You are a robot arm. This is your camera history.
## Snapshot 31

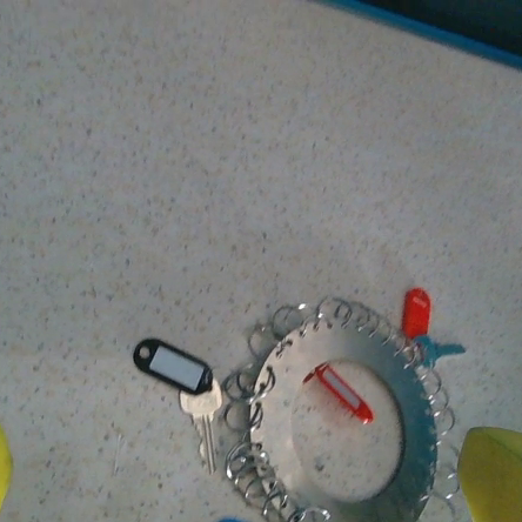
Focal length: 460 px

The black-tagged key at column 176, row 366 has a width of 0.020 m.
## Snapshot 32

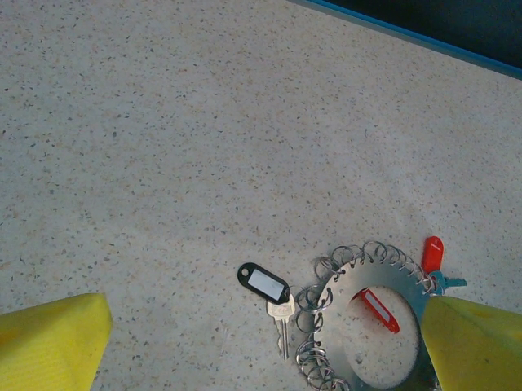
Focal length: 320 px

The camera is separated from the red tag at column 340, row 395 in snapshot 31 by 0.289 m.
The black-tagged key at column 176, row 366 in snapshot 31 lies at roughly 0.267 m from the camera.
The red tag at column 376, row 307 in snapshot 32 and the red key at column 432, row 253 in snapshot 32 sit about 0.098 m from each other.
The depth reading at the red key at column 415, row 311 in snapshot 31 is 0.341 m.
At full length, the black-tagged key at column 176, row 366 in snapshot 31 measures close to 0.049 m.
